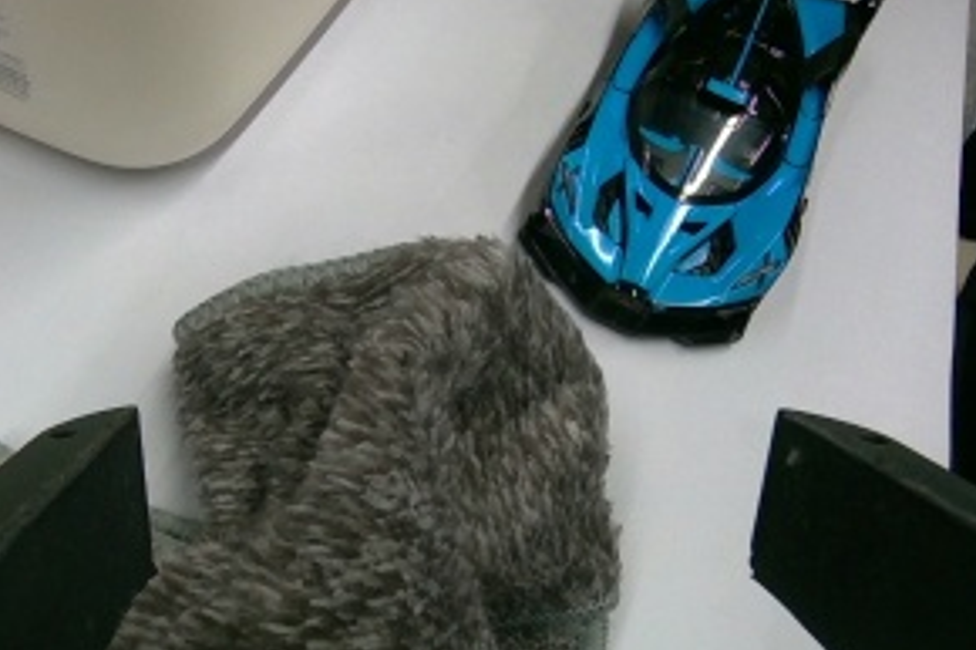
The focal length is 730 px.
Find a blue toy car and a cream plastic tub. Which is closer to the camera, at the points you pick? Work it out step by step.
Blue toy car: pixel (661, 230), depth ≈ 19.2 cm
Cream plastic tub: pixel (116, 72), depth ≈ 16.4 cm
Compare the depths: 16.4 < 19.2
Closer: cream plastic tub
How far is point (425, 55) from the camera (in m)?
0.24
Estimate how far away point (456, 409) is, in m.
0.13
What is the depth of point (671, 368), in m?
0.20
